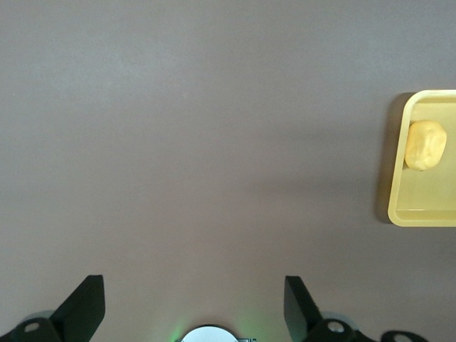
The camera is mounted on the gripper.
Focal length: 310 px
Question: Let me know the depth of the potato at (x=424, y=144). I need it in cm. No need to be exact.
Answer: 55 cm

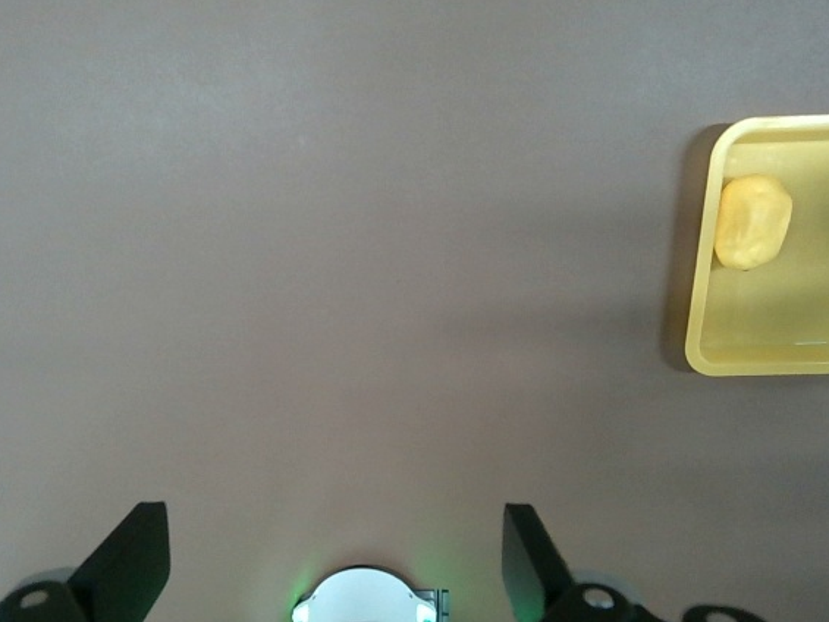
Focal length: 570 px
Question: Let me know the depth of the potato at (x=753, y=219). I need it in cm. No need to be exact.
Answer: 54 cm

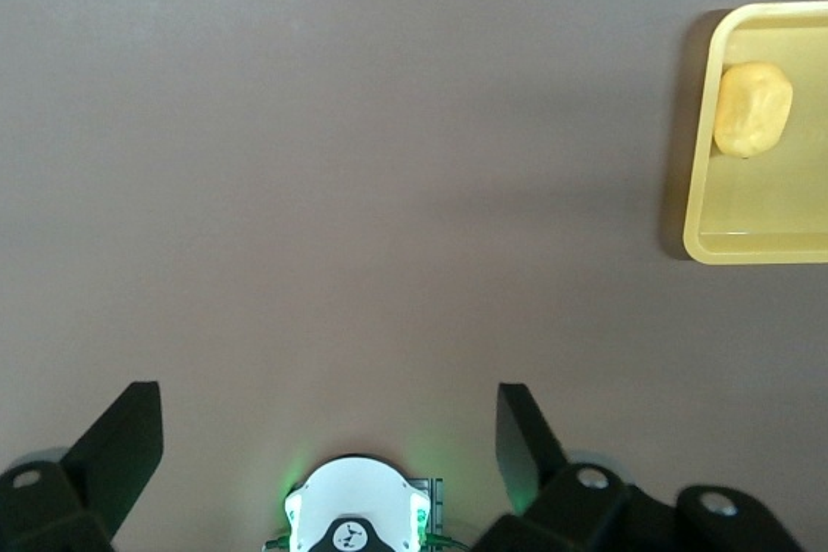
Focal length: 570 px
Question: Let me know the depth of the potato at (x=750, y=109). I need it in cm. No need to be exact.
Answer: 54 cm

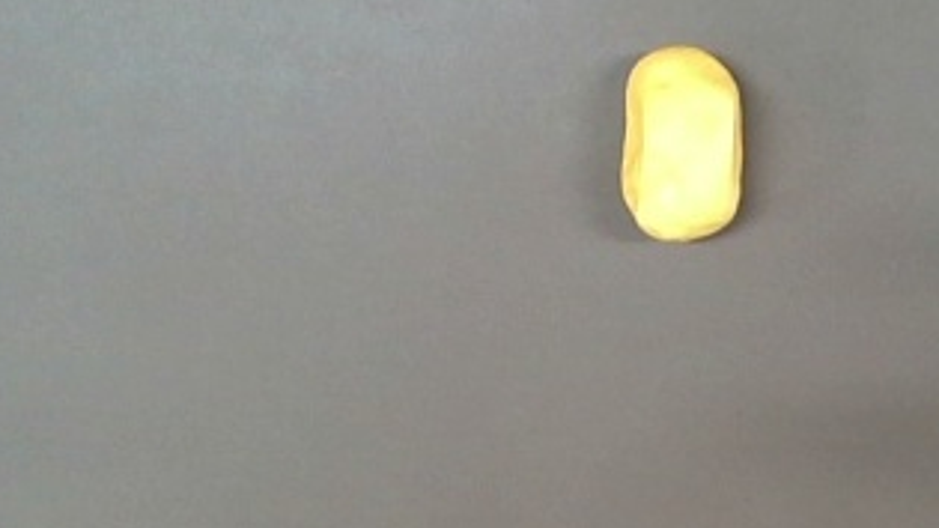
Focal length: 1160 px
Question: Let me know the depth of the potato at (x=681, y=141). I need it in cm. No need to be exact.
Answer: 54 cm

